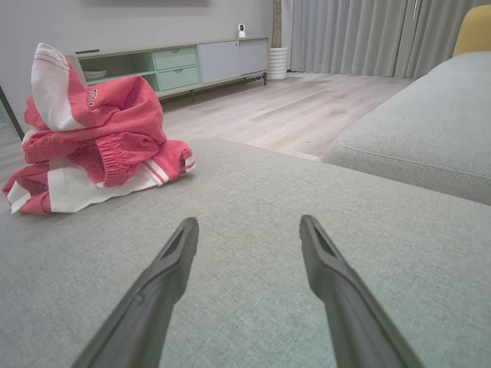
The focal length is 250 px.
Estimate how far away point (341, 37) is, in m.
3.197
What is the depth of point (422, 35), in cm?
267.5
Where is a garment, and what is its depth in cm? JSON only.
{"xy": [98, 139], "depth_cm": 27.3}
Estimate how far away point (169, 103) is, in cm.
249.5
